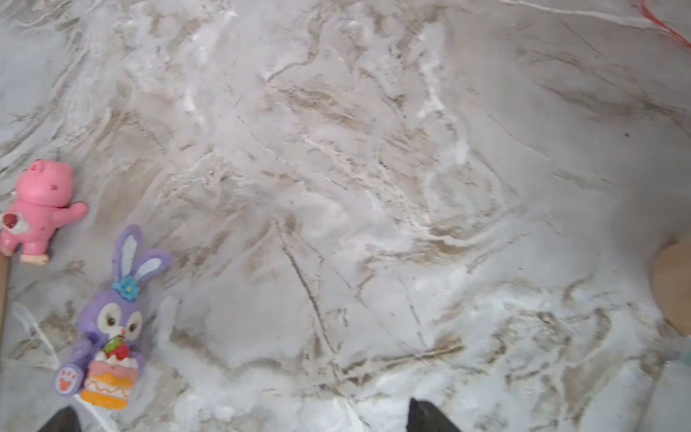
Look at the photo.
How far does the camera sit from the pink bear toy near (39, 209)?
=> About 22 cm.
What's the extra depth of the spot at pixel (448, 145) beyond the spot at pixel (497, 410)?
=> About 7 cm.
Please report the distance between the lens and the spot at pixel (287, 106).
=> About 32 cm.
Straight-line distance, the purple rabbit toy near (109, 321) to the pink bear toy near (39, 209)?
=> About 9 cm.
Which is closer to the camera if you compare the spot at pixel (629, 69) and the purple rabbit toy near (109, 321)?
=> The purple rabbit toy near (109, 321).
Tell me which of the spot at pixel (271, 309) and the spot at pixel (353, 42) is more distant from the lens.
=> The spot at pixel (353, 42).
